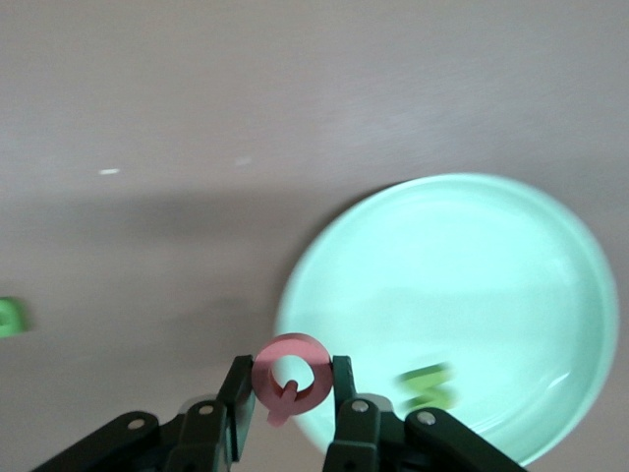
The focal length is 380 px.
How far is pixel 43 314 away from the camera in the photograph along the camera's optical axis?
0.242 metres

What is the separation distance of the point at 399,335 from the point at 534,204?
0.367 ft

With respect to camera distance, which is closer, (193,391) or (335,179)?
(335,179)

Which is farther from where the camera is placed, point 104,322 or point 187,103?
point 104,322

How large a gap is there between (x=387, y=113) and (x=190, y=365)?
0.665 feet

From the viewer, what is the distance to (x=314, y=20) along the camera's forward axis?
216mm

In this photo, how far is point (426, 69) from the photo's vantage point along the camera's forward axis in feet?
0.725

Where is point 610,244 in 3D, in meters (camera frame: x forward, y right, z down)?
(0.240, 0.187, 0.004)

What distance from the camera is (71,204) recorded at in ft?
0.757

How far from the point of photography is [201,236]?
9.26 inches

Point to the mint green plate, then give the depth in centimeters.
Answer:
[462,285], 23.8 centimeters

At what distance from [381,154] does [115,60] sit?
16.5 cm

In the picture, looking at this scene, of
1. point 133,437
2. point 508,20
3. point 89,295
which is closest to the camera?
point 133,437

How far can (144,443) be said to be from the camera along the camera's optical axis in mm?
104

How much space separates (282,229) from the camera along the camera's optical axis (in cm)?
23.5

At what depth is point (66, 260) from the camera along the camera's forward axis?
0.775 ft

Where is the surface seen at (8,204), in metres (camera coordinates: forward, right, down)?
(0.230, -0.188, -0.020)

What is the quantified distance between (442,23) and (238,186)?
0.499 feet
